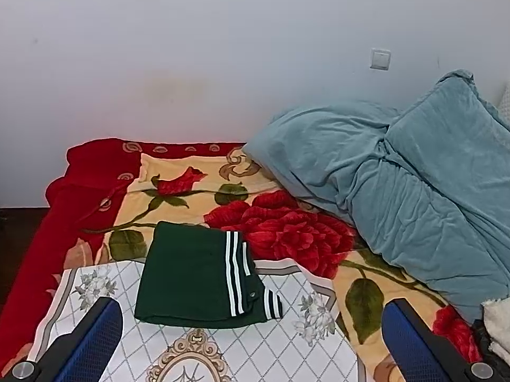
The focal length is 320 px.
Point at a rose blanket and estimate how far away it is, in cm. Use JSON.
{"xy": [291, 236], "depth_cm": 98.8}
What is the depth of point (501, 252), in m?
0.719
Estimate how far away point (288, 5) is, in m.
1.011
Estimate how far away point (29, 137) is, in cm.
129.5
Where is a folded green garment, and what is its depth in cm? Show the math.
Pixel: (196, 281)
Endpoints: (142, 272), (262, 282)
Size in pixels = √((262 − 142)² + (282 − 272)²) = 120 px
Real size ≈ 31.7 cm
Depth = focal length × real size ÷ size in pixels = 320 × 31.7 ÷ 120 = 84.5 cm
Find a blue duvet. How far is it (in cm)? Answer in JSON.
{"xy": [429, 188], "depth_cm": 86.3}
